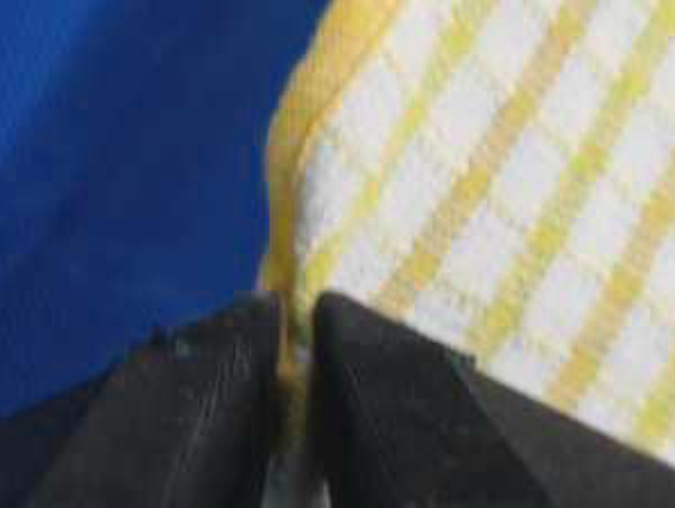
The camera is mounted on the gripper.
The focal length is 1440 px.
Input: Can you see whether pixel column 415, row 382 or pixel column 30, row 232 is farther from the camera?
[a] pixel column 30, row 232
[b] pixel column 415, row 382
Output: a
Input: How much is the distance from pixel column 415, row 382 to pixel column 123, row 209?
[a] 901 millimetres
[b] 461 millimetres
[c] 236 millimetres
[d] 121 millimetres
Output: d
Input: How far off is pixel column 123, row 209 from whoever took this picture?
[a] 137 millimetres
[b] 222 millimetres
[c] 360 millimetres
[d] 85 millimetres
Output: b
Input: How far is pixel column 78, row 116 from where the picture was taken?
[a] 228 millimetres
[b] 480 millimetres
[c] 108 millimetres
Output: a
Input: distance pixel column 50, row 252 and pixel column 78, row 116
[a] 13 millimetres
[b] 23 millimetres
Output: b
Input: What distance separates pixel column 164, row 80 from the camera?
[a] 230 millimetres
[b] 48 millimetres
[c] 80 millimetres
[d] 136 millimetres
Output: a
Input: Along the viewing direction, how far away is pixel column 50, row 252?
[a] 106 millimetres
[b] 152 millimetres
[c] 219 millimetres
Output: c
